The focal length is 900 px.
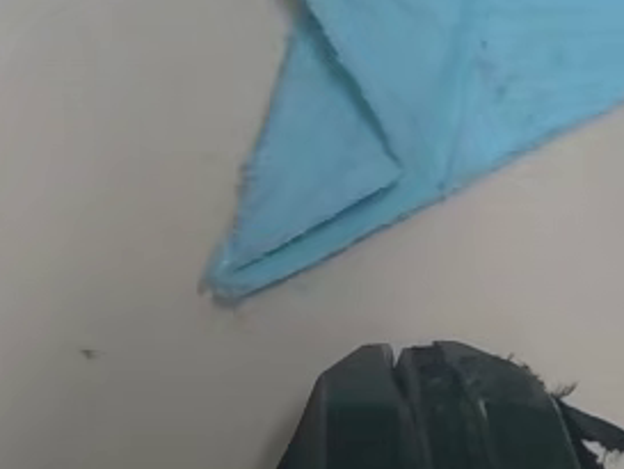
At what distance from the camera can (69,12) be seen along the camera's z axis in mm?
118

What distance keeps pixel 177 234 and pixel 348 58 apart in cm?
3.1

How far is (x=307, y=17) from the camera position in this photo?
11.7cm

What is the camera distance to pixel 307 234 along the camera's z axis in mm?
104

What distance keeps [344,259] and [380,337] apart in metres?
0.01

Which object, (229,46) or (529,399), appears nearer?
(529,399)

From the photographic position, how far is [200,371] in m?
0.10

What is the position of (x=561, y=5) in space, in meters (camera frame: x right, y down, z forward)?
(0.033, -0.030, 0.120)

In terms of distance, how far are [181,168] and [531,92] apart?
4.5cm

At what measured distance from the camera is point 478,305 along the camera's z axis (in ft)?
0.34

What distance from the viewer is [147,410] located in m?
0.10

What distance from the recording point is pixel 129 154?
10.9 centimetres

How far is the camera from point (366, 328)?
100 mm

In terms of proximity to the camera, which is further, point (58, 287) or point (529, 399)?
point (58, 287)

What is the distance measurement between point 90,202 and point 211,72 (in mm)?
23

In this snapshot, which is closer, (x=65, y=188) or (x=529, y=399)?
(x=529, y=399)

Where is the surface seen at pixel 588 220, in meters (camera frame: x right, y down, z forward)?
(0.034, -0.002, 0.109)

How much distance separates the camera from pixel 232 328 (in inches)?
3.93

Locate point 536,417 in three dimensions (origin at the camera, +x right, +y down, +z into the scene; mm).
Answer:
(18, 14, 69)

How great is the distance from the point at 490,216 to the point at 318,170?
21 mm
